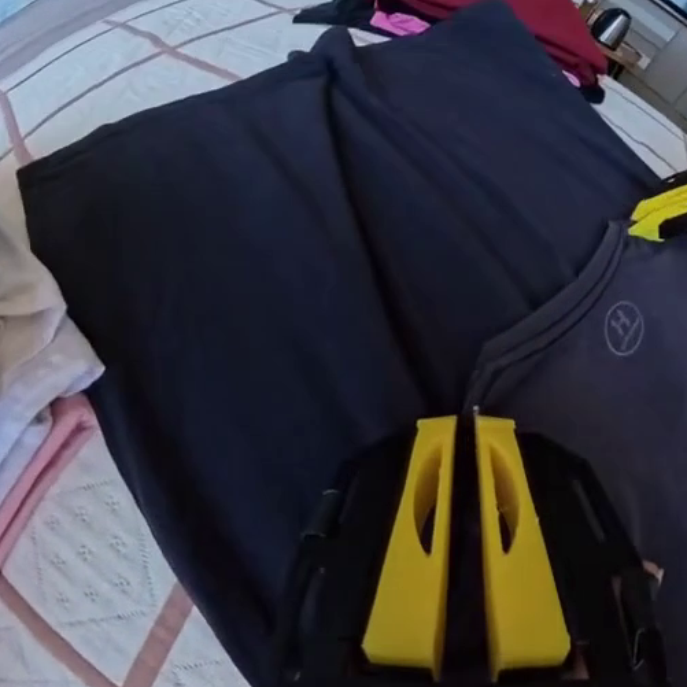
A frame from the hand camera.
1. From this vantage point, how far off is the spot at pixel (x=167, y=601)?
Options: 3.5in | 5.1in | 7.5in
5.1in
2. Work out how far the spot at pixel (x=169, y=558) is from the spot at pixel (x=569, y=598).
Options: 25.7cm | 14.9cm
14.9cm
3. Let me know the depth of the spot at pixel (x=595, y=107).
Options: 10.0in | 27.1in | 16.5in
16.5in
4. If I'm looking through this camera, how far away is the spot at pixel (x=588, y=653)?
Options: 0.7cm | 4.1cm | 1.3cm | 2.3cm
4.1cm
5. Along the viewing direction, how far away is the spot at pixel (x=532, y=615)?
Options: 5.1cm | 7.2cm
5.1cm
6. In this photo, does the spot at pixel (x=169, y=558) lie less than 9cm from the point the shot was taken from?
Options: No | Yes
No
